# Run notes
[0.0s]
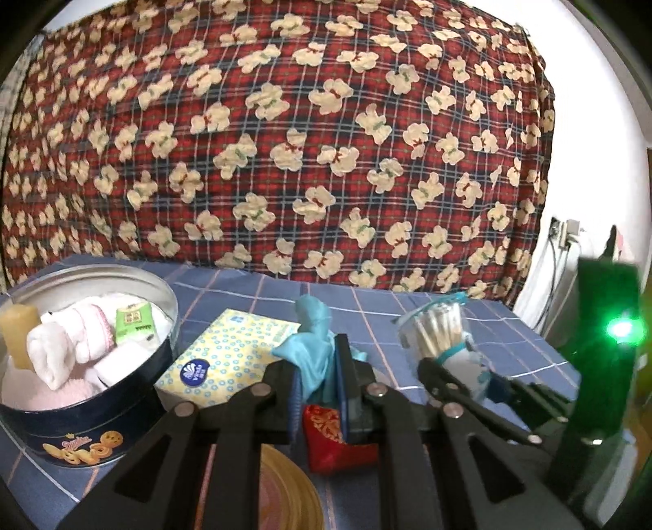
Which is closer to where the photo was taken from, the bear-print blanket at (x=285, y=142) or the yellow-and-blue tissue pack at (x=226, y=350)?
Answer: the yellow-and-blue tissue pack
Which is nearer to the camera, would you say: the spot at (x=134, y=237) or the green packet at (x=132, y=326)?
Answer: the green packet at (x=132, y=326)
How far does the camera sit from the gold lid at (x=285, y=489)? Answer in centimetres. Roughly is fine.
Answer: 9 cm
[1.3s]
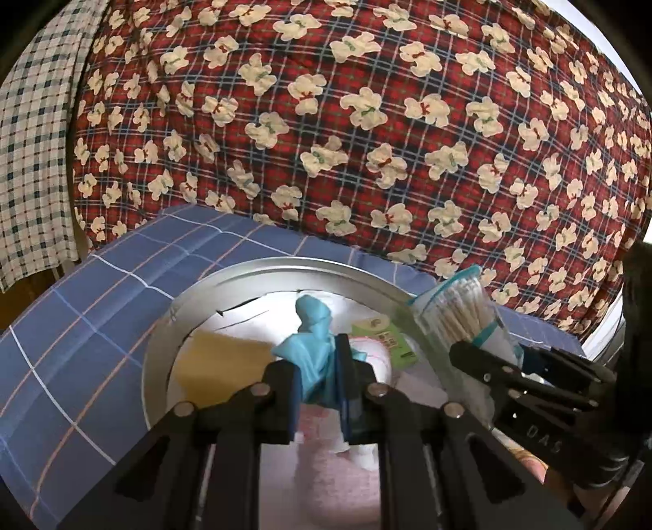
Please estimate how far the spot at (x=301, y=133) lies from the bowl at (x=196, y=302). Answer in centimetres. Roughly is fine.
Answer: 31 cm
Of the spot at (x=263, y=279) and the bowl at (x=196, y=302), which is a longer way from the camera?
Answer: the spot at (x=263, y=279)
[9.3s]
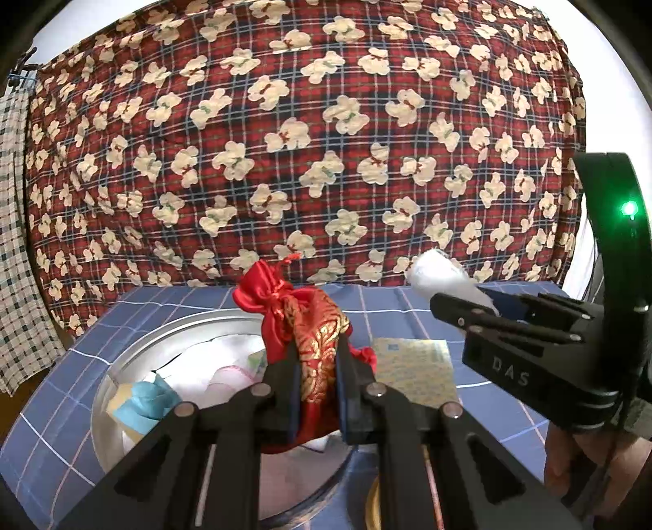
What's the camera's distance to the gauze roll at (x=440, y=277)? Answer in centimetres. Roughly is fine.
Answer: 17 cm
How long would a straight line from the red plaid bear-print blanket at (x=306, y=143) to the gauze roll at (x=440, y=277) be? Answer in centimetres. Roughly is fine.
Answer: 32 cm
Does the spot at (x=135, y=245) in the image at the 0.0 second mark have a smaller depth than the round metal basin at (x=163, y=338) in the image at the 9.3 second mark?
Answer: no
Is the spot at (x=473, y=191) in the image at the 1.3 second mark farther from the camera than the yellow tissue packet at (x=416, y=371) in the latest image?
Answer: yes
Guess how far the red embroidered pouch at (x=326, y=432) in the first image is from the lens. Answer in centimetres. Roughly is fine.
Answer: 15 cm
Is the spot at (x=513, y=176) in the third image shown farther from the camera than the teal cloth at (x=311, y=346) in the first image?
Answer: yes
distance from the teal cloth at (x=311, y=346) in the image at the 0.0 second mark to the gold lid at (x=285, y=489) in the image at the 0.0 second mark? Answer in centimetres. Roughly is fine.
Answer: 8 cm
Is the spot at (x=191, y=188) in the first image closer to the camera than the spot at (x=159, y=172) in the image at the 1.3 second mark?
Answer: yes
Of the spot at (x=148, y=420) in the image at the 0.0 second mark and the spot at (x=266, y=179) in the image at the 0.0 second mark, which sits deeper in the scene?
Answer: the spot at (x=266, y=179) in the image at the 0.0 second mark
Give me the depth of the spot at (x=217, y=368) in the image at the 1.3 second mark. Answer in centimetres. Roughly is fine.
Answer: 13 cm
